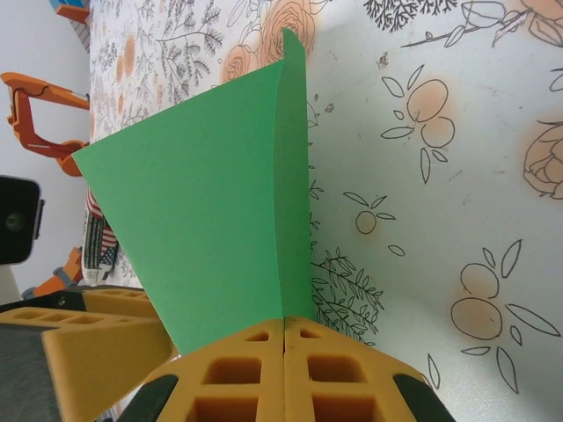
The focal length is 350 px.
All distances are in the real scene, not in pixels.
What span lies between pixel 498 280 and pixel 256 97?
79 mm

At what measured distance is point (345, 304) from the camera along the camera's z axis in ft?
0.415

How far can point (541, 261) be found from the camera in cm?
7.9

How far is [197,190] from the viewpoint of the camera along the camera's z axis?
10.2 cm

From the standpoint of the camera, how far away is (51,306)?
0.570 feet

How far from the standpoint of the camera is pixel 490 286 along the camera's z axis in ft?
0.286

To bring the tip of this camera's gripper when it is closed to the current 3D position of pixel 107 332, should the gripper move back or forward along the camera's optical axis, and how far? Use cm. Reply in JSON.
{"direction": "forward", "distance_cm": 2.7}

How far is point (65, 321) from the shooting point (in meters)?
0.126

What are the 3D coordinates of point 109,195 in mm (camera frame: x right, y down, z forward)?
(-53, -5, 107)

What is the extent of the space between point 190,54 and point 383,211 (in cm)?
18.2

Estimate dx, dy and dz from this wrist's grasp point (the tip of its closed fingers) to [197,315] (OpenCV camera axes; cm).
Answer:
(-2.8, -0.1, 1.7)

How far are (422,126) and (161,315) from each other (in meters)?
0.101

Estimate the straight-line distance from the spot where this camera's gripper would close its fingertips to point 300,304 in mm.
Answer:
19

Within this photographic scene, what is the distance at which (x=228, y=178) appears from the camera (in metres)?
0.100

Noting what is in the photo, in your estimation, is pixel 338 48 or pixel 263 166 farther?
pixel 338 48

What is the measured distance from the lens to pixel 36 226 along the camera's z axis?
181mm

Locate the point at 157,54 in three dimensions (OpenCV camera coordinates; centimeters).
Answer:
(-10.1, -12.7, 28.0)

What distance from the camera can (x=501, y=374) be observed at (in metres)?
0.086

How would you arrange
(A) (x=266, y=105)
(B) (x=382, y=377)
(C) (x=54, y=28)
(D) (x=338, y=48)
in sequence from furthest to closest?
1. (C) (x=54, y=28)
2. (D) (x=338, y=48)
3. (A) (x=266, y=105)
4. (B) (x=382, y=377)

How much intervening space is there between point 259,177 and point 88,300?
13.1cm

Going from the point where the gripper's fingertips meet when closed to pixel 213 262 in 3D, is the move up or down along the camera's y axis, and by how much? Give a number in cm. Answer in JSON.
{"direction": "up", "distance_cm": 1.8}

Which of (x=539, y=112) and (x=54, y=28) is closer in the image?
(x=539, y=112)

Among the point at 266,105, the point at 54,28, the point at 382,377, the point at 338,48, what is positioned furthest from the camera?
the point at 54,28

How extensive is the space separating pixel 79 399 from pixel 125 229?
5.8 cm

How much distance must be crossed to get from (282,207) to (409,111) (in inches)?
1.90

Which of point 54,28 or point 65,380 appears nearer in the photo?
point 65,380

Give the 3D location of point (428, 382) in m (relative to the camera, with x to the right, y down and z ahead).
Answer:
(0.043, 0.051, 0.101)
